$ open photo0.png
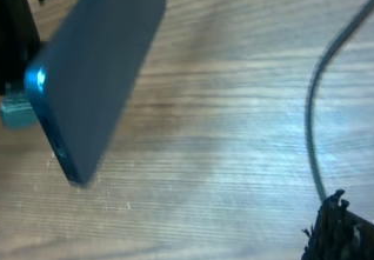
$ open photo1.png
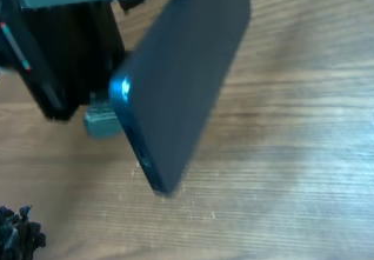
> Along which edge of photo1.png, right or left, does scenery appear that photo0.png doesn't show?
left
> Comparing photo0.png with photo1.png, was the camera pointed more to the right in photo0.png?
yes
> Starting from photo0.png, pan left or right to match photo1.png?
left
